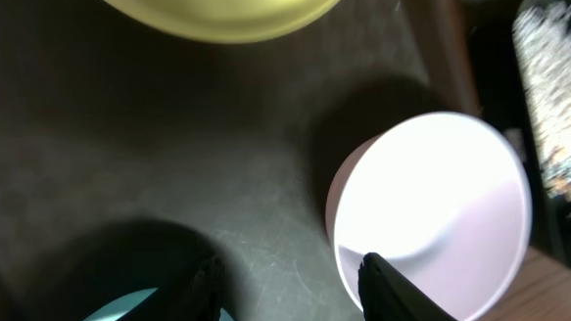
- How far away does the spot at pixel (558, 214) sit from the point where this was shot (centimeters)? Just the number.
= 24.6
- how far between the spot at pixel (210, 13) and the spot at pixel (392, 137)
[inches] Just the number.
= 4.7
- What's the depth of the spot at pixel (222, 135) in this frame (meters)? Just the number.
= 0.185
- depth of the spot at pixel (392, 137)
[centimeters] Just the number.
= 16.0
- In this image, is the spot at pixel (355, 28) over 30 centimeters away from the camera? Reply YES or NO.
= NO.
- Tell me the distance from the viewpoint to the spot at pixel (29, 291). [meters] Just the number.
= 0.170
